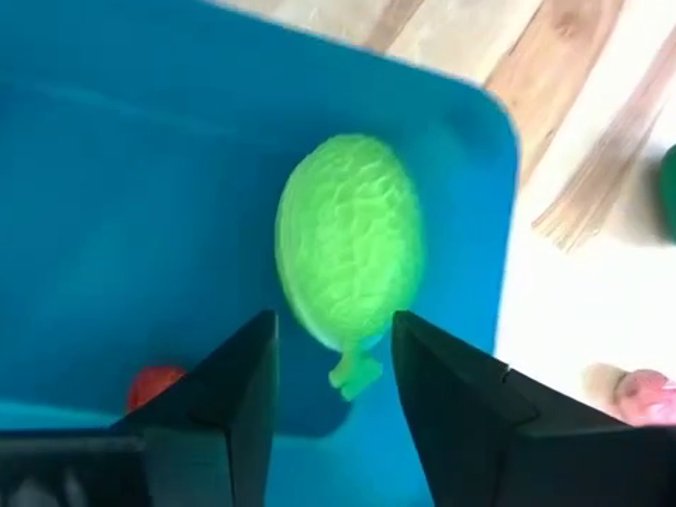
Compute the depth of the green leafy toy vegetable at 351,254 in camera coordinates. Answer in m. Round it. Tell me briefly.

Approximately 0.13 metres.

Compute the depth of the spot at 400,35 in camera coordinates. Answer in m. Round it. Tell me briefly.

Approximately 0.20 metres.

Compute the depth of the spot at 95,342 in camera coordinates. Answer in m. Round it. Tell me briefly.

Approximately 0.15 metres.

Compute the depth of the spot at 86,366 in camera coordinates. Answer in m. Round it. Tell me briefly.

Approximately 0.15 metres.

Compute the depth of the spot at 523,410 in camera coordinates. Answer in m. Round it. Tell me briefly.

Approximately 0.06 metres.

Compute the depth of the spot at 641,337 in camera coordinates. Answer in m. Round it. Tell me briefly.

Approximately 0.23 metres.

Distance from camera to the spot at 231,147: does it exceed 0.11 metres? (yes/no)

Yes.

